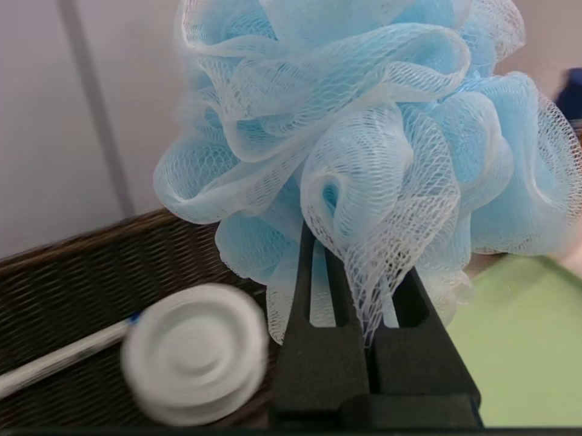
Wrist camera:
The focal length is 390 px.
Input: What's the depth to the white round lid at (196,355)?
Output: The range from the camera to the white round lid at (196,355) is 32.4 cm.
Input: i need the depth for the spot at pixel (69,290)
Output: The spot at pixel (69,290) is at a depth of 32.2 cm.
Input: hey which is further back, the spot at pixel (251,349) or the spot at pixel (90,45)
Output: Between the spot at pixel (251,349) and the spot at pixel (90,45), the one lying at greater depth is the spot at pixel (251,349).
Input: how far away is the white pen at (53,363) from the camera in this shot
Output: The camera depth at the white pen at (53,363) is 33.2 cm.
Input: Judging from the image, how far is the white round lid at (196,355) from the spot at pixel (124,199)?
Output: Going straight from the white round lid at (196,355) to the spot at pixel (124,199) covers 14.0 cm.
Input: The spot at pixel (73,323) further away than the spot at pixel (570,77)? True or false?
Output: false
